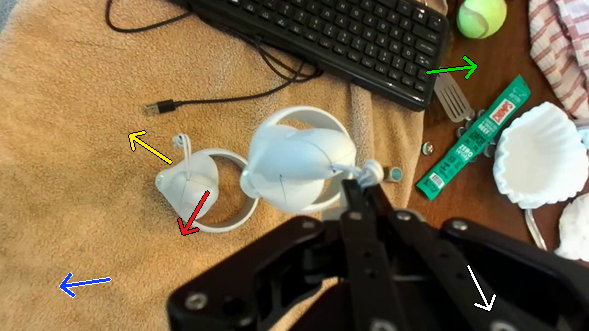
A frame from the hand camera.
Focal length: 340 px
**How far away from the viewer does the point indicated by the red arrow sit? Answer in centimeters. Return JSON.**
{"result_cm": 38}

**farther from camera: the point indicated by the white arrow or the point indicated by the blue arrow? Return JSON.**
{"result": "point indicated by the blue arrow"}

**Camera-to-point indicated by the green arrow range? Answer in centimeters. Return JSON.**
{"result_cm": 51}

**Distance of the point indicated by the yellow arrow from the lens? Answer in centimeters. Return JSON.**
{"result_cm": 37}

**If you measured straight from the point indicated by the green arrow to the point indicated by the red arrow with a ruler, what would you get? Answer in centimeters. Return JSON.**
{"result_cm": 48}

